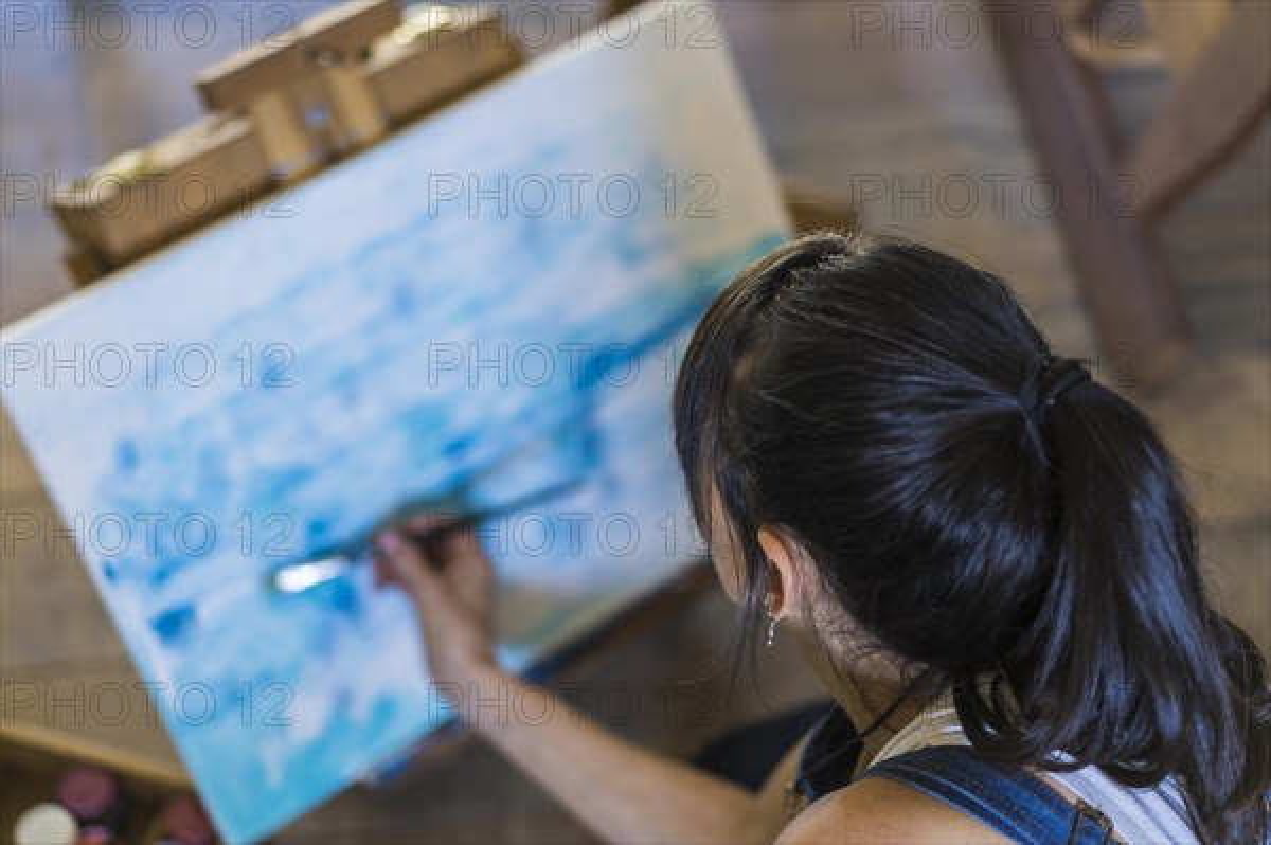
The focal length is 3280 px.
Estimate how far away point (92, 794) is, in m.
2.360
